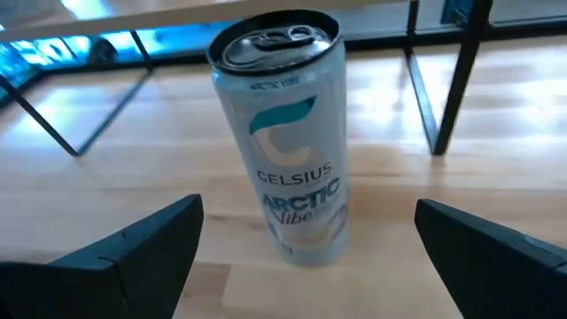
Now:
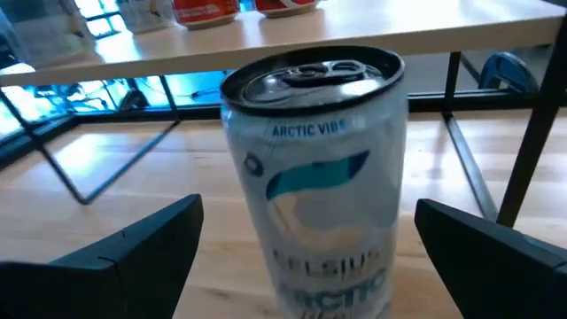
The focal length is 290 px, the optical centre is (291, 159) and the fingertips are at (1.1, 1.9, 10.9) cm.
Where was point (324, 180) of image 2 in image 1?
[288, 117]
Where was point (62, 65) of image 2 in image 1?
[34, 21]
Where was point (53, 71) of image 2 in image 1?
[27, 28]
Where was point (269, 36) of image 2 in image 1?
out of view
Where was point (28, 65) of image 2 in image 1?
out of view
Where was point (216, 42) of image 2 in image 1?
out of view
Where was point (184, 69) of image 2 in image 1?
[161, 24]
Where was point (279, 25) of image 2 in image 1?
out of view
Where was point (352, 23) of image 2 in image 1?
out of view
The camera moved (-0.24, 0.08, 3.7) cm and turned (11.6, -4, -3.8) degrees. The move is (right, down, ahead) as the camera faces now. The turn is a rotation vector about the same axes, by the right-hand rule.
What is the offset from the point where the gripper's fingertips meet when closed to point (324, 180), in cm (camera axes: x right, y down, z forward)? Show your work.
Match in image 1: (288, 117)
Lens distortion: small
With the camera's turn undone = (288, 117) rotated by (-11.6, 4, 3.8) degrees = (309, 177)
Disparity in x = 309 − 324 = -15 px
Pixels from centre = 309 − 291 = 18 px
Depth = (focal length × move right − pixels from centre × move ahead) / disparity = (290 × (-0.24) − 18 × 3.7) / (-15) = (-69.6 − 66.6) / (-15) = -136.2 / (-15) = 9.1 cm
Right of the camera = (x − centre x) × depth / focal length = (324 − 291) × 9.1 / 290 = 1.0 cm
Down from the camera = (y − centre y) × depth / focal length = (180 − 159) × 9.1 / 290 = 0.7 cm
From the fingertips = (right, down, depth) − fingertips = (1.0, 0.7, 9.1) − (1.1, 1.9, 10.9) = (-0.1, -1.2, -1.8) cm
Between the fingers? maybe
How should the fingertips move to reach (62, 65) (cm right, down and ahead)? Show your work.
Match in image 1: (34, 21)
Lens distortion: small
With the camera's turn undone = (34, 21) rotated by (-11.6, 4, 3.8) degrees = (91, 79)
Disparity in x = 91 − 62 = 29 px
Pixels from centre = 91 − 291 = -200 px
Depth = (focal length × move right − pixels from centre × move ahead) / disparity = (290 × (-0.24) − (-200) × 3.7) / 29 = (-69.6 − (-740)) / 29 = 670.4 / 29 = 23.1 cm
Right of the camera ≈ -18.5 cm
Down from the camera ≈ -7.7 cm
From the fingertips = (right, down, depth) − fingertips = (-18.5, -7.7, 23.1) − (1.1, 1.9, 10.9) = (-19.6, -9.6, 12.2) cm
Between the fingers? no
